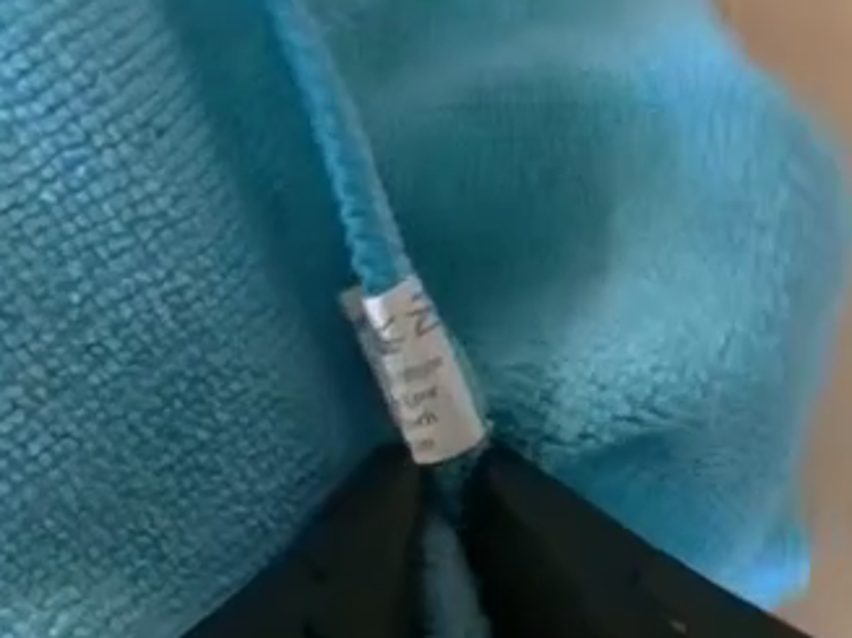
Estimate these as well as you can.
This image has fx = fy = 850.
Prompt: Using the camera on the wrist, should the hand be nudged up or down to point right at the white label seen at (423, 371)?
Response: up

